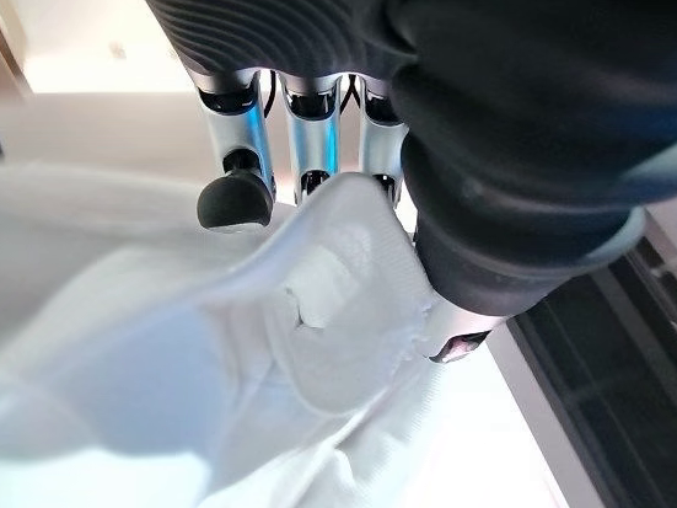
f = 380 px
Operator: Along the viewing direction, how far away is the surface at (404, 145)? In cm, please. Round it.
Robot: 9 cm
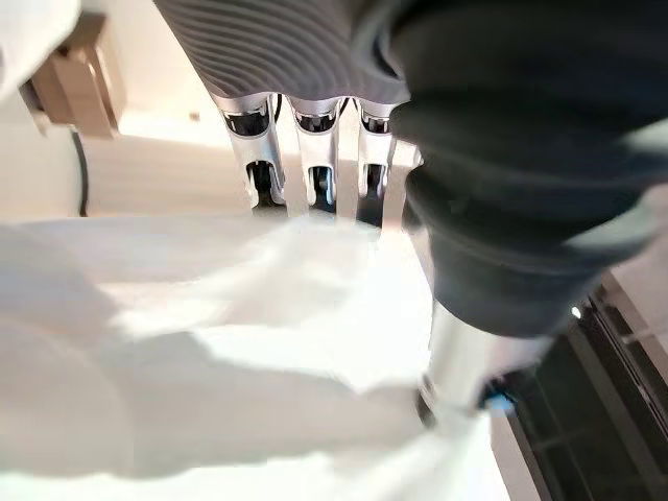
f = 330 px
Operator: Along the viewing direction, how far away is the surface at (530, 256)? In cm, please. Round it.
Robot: 7 cm
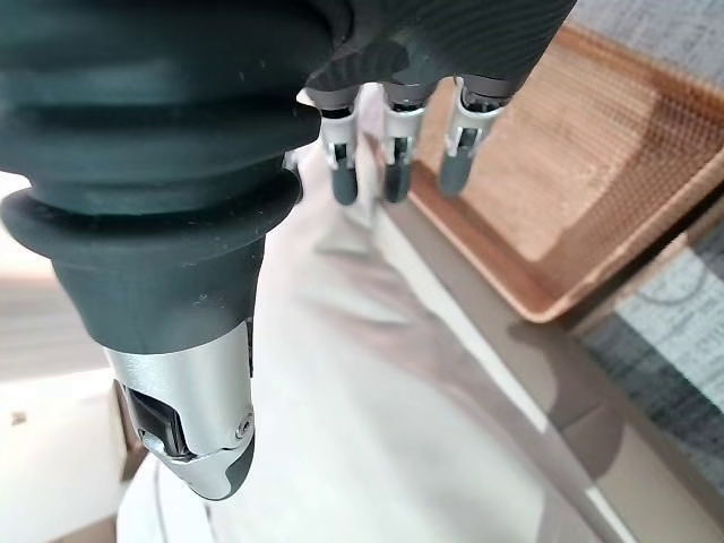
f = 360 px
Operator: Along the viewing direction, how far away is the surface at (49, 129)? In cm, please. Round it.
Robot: 4 cm
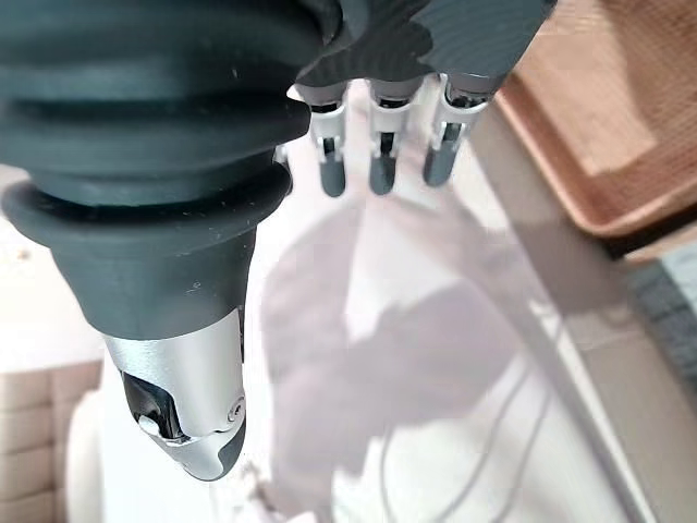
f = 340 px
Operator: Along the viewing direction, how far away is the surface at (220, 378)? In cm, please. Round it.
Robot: 7 cm
